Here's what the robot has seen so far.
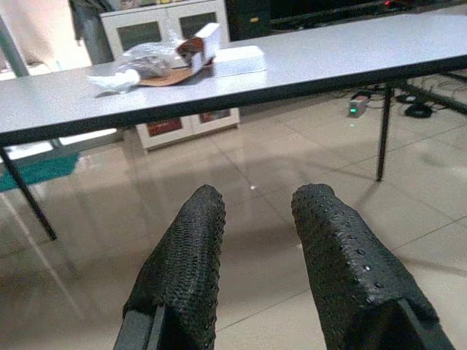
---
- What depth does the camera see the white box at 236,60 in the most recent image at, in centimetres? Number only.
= 57.9
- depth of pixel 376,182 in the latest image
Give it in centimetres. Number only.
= 130.0
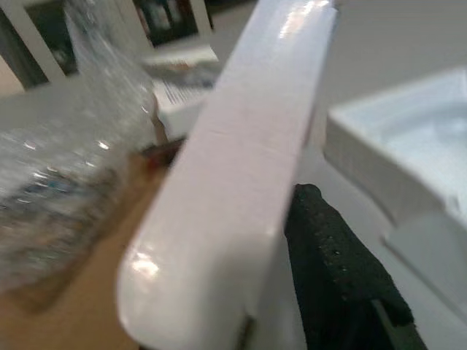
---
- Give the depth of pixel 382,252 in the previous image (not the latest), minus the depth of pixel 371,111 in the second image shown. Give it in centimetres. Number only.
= -12.0
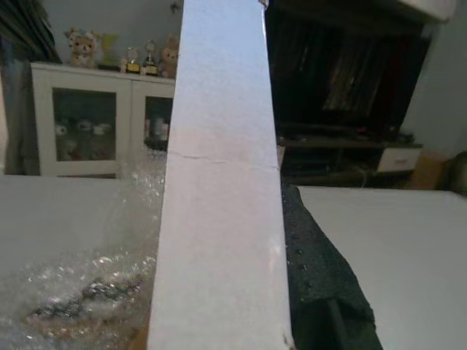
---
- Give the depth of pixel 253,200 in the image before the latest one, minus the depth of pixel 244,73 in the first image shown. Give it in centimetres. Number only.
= -53.0
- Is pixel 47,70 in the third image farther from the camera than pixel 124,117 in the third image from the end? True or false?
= True
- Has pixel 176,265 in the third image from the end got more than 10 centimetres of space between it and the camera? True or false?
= False
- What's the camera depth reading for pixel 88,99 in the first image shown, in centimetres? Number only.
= 57.0
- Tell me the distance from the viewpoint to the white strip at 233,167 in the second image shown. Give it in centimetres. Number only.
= 6.4
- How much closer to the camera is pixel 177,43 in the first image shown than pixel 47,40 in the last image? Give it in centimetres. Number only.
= 46.2
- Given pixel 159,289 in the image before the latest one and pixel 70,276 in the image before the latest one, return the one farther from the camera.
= pixel 70,276 in the image before the latest one
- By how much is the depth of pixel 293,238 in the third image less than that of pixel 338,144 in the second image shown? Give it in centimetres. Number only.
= 12.6
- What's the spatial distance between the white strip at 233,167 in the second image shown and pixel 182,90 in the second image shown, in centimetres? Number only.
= 19.7
